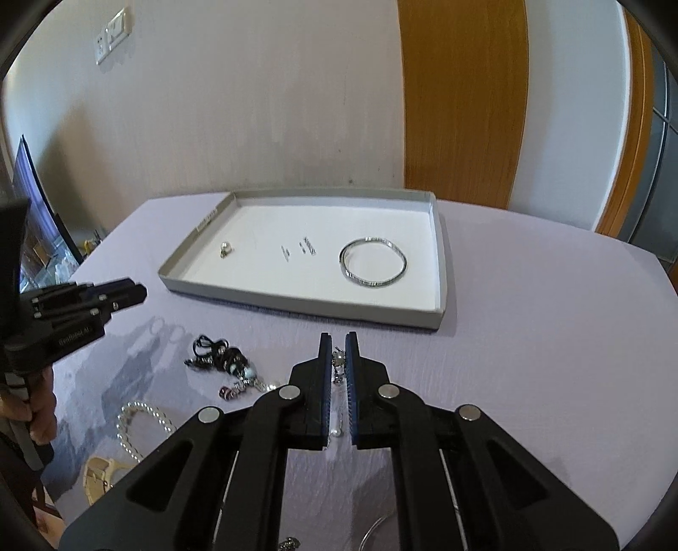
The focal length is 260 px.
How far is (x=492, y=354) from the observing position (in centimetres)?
17.9

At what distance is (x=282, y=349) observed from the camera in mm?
205

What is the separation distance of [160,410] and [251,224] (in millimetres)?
261

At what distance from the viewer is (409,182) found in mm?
349

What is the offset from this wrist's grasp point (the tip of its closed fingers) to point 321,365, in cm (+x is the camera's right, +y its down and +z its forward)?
(-0.6, -0.6, -4.2)

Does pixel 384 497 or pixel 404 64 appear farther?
pixel 404 64

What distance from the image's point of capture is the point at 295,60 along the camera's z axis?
10.58 inches

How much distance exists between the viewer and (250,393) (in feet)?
0.58

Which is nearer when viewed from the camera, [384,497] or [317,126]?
[384,497]

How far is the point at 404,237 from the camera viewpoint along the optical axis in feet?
0.95

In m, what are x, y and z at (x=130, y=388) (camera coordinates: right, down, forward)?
(-0.201, 0.109, 0.177)

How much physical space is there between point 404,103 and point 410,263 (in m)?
0.21

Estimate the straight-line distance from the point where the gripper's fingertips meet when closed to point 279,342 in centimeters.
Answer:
9.6

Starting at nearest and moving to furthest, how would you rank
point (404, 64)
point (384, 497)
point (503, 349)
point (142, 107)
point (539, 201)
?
point (384, 497)
point (503, 349)
point (404, 64)
point (539, 201)
point (142, 107)

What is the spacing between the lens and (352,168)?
377 mm

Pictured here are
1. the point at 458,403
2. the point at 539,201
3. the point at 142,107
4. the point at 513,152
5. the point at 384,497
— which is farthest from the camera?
the point at 142,107

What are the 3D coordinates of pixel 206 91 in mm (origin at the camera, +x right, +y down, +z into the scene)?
(-223, -316, 321)

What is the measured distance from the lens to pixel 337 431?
15.4 cm

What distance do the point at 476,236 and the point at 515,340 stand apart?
0.15 m

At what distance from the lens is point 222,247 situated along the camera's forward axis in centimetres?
29.8

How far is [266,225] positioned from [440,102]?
0.921 ft

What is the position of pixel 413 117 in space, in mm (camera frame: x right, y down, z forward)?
(98, -204, 280)

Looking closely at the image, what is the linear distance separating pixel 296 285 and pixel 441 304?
137 mm

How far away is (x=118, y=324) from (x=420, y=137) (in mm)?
457

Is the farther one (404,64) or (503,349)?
(404,64)

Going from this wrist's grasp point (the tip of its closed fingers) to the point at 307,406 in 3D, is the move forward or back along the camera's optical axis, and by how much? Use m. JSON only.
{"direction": "back", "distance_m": 0.060}

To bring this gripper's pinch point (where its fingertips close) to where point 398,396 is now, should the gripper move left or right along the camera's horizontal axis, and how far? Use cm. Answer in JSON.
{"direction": "right", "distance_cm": 1.7}
